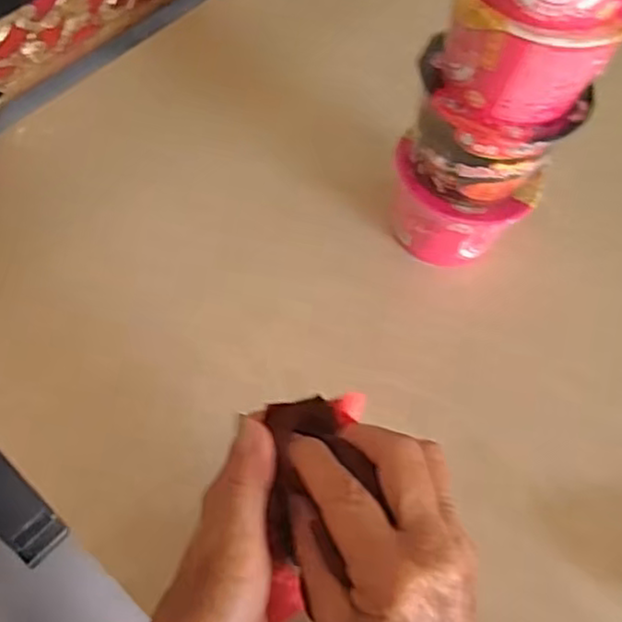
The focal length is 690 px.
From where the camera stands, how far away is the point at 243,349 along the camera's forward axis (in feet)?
1.53

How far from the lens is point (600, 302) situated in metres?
0.52

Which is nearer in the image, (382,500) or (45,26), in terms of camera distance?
(382,500)

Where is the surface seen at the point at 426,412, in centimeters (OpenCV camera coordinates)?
(7.2, 6.5, 46.3)

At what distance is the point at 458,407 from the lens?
1.535ft

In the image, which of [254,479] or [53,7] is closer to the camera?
[254,479]

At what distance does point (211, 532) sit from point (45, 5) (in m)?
0.43

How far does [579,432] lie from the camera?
0.46 m

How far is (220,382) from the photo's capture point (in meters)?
0.46

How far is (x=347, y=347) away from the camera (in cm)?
47.1

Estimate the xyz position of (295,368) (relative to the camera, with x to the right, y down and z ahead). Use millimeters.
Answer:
(-12, 37, 455)

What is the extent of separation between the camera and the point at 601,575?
1.369ft

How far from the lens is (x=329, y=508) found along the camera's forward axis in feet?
0.97

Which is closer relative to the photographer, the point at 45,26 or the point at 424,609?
the point at 424,609

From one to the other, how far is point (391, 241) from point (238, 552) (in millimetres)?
285

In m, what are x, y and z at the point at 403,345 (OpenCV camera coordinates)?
(0.061, 0.023, 0.482)

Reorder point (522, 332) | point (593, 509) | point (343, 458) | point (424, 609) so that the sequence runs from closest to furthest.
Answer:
point (424, 609) < point (343, 458) < point (593, 509) < point (522, 332)

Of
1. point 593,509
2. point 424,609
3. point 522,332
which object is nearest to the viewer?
point 424,609

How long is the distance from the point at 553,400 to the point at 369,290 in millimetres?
137

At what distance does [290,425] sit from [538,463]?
198 mm

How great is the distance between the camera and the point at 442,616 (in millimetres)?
285

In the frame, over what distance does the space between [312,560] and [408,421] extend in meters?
0.17
